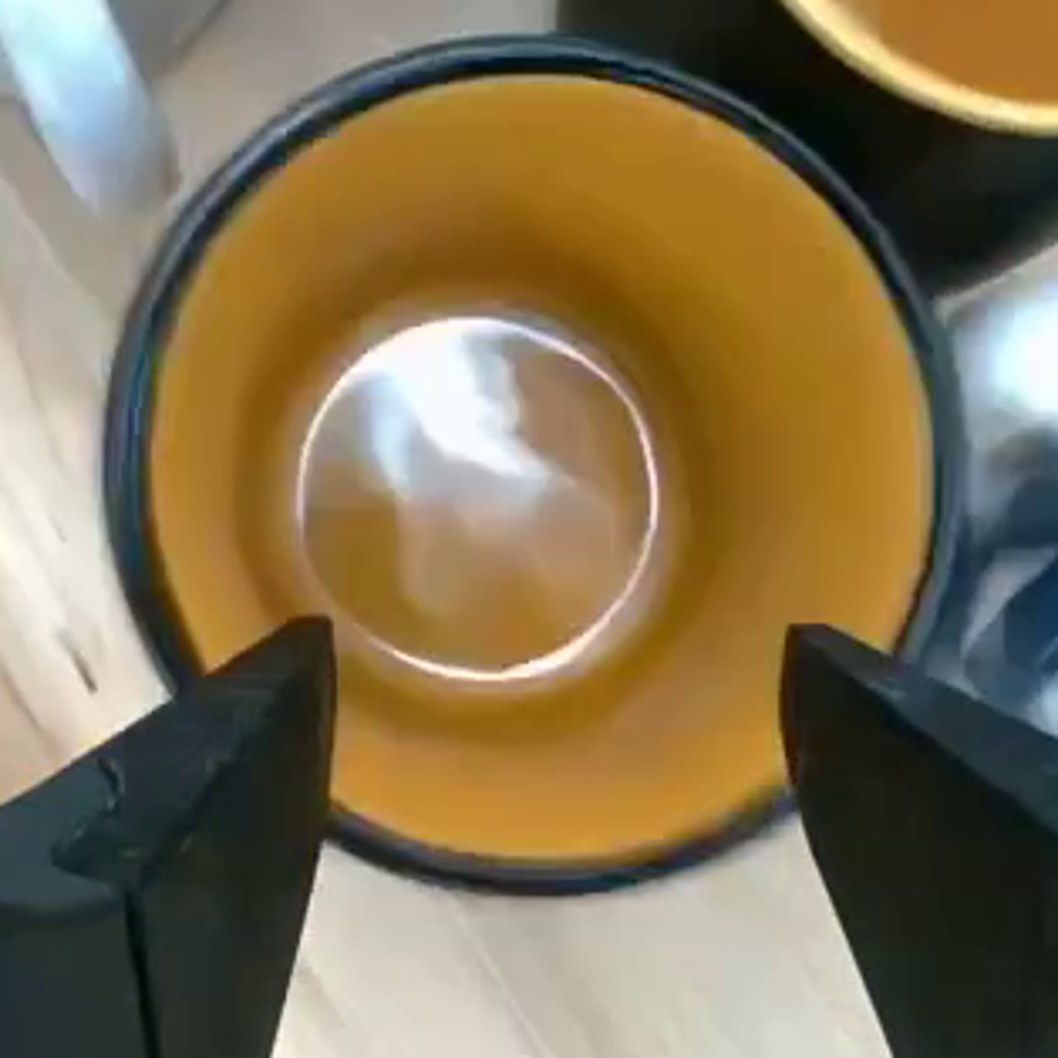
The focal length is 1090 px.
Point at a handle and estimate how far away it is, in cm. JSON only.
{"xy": [79, 75], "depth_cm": 14.2}
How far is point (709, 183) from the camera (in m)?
0.139
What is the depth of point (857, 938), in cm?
8.9
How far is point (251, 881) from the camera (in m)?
0.077
